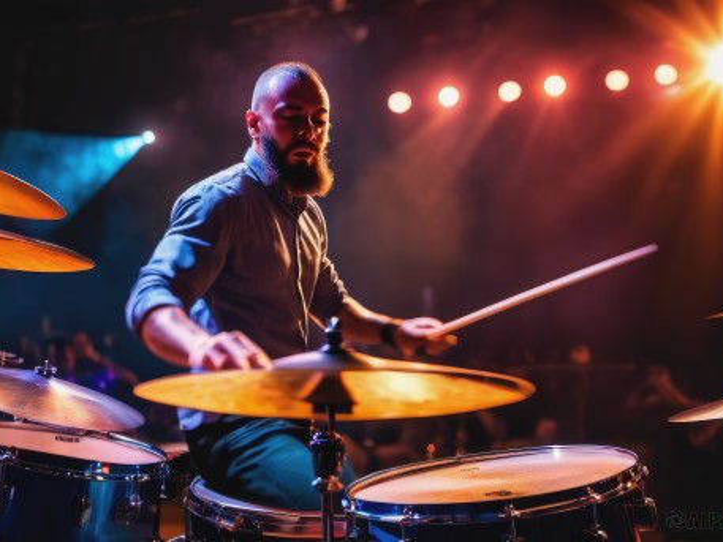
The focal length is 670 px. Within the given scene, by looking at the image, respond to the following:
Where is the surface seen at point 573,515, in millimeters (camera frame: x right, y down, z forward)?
(468, 542, 1505)

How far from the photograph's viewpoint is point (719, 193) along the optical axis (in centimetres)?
593

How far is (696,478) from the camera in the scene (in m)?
5.29

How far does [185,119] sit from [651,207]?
4.30 metres

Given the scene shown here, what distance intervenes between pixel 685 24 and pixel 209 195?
4936 millimetres

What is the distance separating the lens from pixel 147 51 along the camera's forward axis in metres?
6.05

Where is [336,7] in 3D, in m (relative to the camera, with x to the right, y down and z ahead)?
(-0.22, -2.32, 5.88)

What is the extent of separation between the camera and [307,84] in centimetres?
208

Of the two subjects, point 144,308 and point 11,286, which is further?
point 11,286

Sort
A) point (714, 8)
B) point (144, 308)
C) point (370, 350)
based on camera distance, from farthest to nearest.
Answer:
point (370, 350) > point (714, 8) > point (144, 308)

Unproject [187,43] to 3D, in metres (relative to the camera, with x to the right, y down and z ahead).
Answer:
(-1.58, -2.07, 6.05)

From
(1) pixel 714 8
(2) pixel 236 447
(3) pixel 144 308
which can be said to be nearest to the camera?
(3) pixel 144 308

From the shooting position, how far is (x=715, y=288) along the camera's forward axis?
6005mm

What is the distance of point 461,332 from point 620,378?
1.44 meters

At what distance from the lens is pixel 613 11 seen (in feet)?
18.5

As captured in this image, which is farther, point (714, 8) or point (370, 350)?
point (370, 350)

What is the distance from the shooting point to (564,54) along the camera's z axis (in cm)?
574

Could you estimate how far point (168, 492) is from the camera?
2153 mm

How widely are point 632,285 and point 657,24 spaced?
2.25 meters

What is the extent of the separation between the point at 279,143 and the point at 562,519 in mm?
1324

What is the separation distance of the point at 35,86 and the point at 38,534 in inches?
201

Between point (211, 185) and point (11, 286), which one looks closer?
point (211, 185)

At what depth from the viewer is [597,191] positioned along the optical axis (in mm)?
6178
